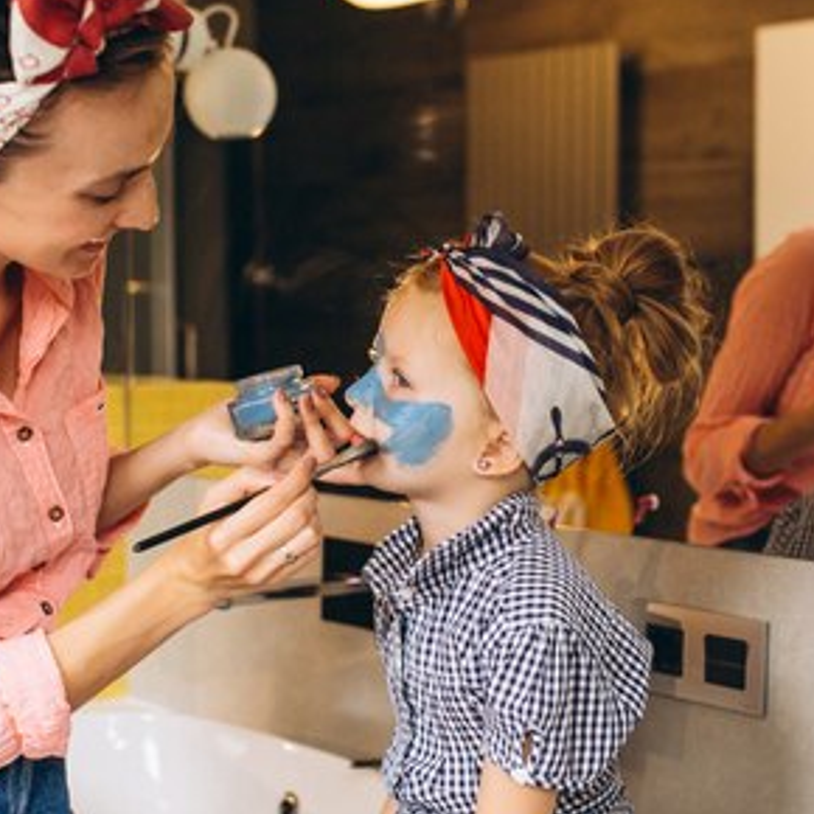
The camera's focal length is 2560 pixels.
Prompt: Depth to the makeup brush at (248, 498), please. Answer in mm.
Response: 1934mm

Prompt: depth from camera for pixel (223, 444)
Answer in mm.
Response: 1948mm

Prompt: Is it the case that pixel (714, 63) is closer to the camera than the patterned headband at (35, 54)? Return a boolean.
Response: false

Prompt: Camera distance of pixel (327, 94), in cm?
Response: 231.2cm

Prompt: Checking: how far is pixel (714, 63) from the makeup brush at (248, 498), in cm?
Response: 48.5cm

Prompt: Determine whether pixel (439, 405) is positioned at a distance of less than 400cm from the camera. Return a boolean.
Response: true

